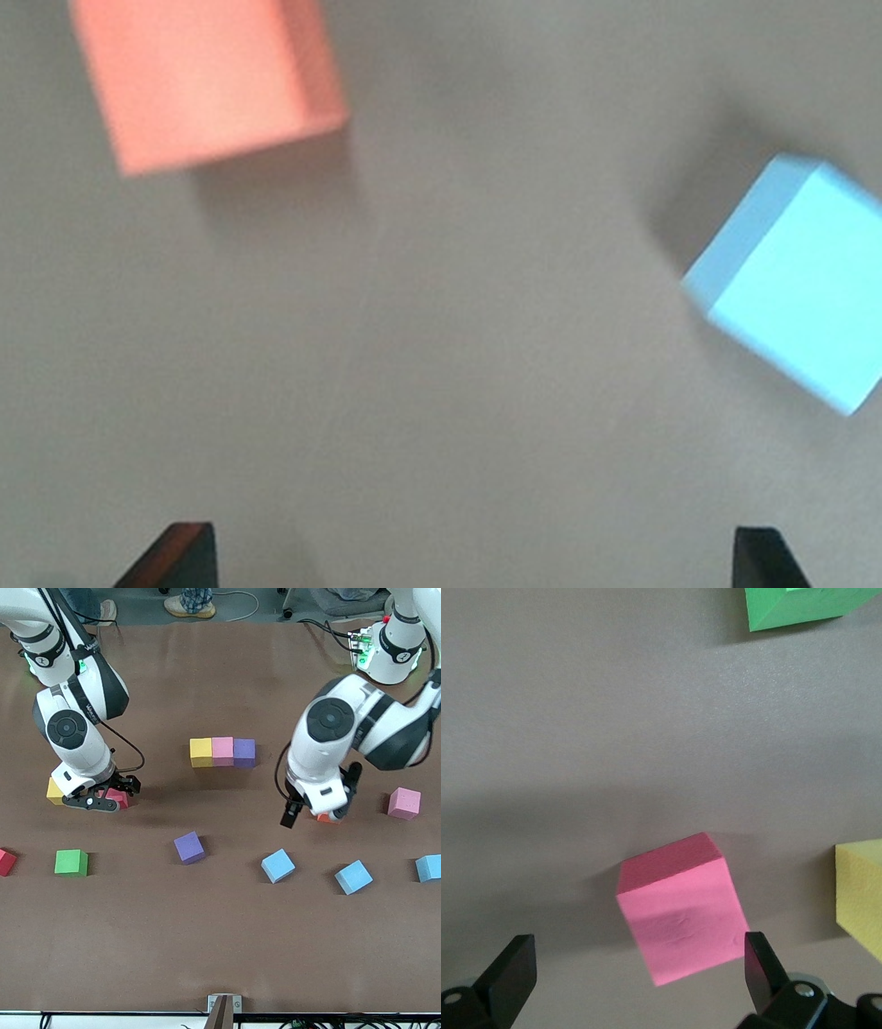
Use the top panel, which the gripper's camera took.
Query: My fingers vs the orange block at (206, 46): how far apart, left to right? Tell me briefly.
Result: Should be 91 mm left.
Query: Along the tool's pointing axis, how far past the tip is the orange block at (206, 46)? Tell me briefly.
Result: Still 119 mm.
